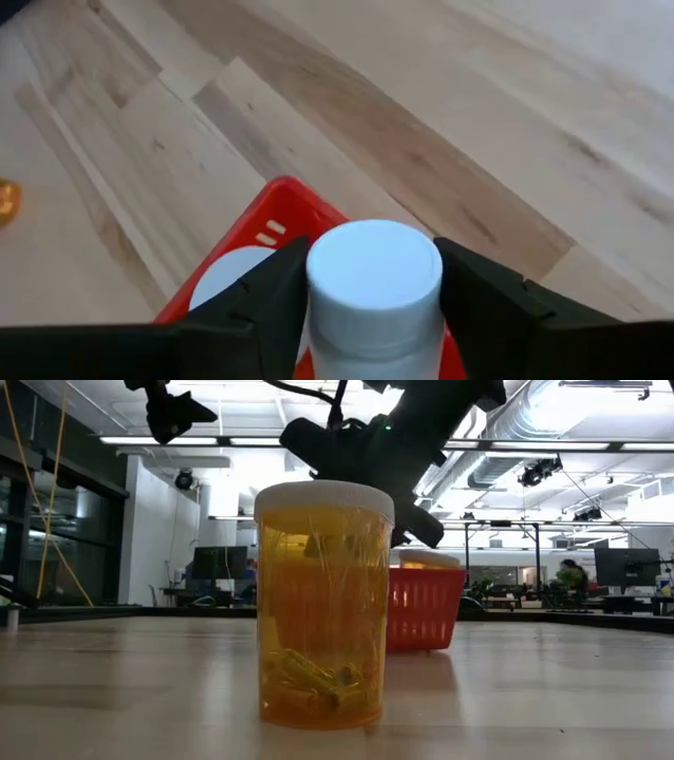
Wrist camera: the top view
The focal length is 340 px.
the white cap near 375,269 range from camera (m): 0.085
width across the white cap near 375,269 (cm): 3.0
